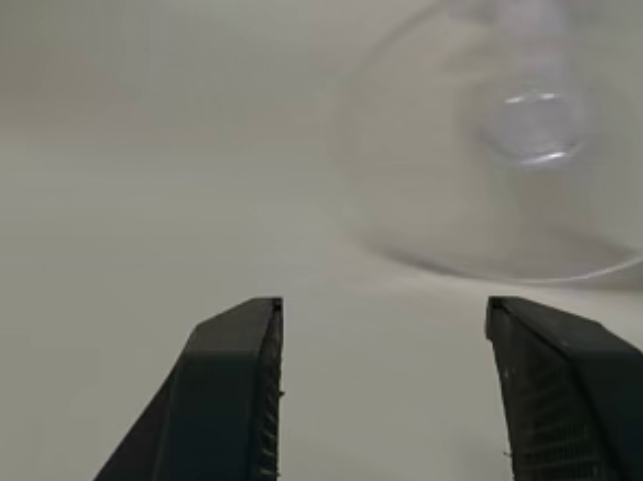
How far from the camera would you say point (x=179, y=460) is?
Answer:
Approx. 0.066 m.
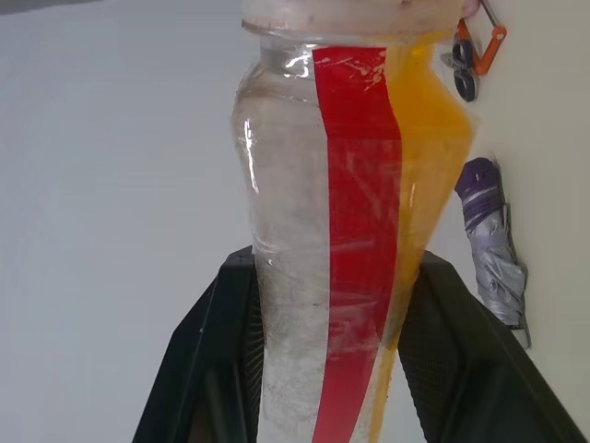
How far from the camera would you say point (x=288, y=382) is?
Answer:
Approx. 0.089 m.
